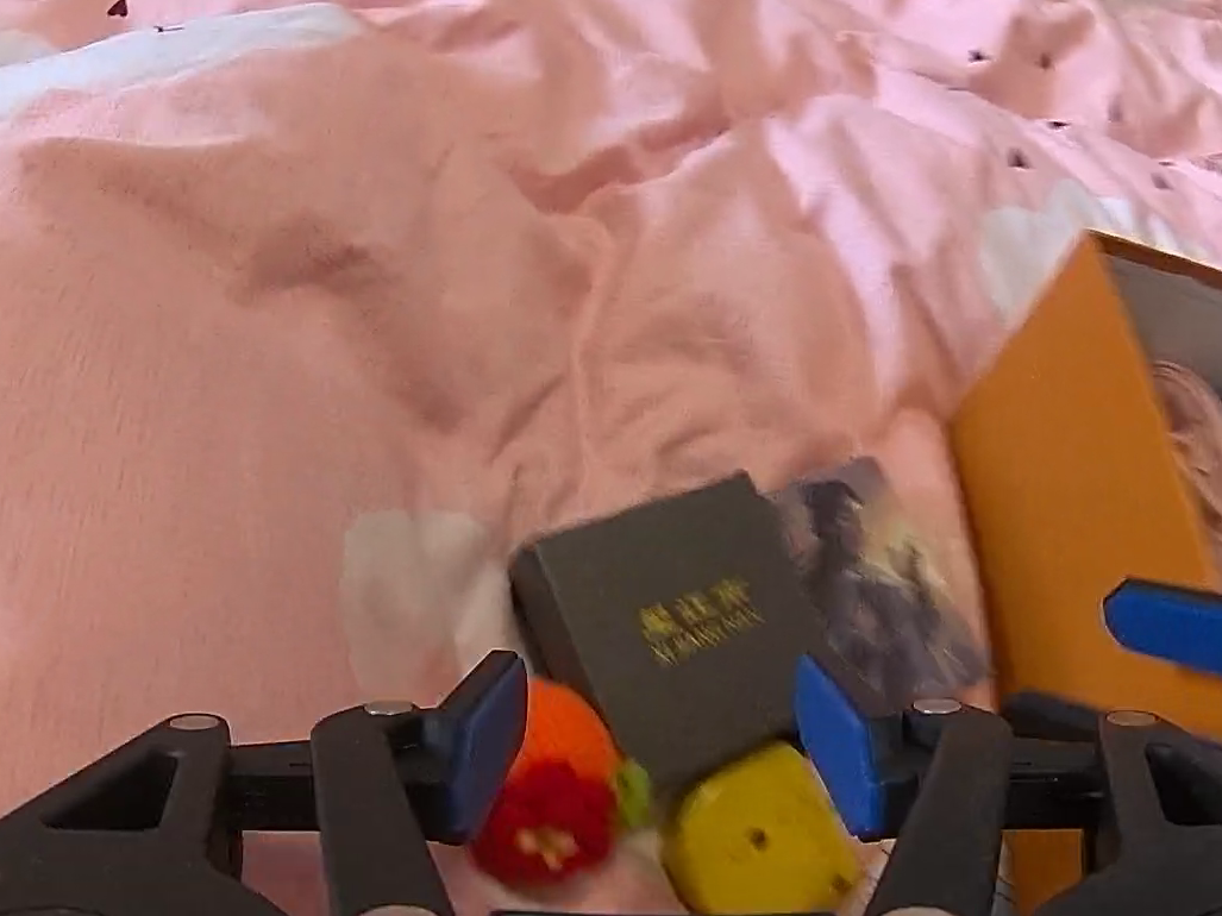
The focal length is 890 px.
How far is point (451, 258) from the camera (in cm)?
26.0
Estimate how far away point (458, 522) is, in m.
0.236
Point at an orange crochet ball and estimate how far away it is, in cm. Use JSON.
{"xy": [569, 731], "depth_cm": 19.9}
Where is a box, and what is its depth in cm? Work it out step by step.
Position in the image: (674, 612)
Endpoints: (628, 512), (726, 762)
Size in pixels = sqrt((726 - 628)^2 + (762 - 512)^2) = 269 px
Actual size: about 7.4 cm
Depth = focal length * actual size / size in pixels = 890 * 7.4 / 269 = 24.5 cm
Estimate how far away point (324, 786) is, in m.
0.083
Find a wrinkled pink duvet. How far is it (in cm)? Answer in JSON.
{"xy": [528, 107], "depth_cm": 32.1}
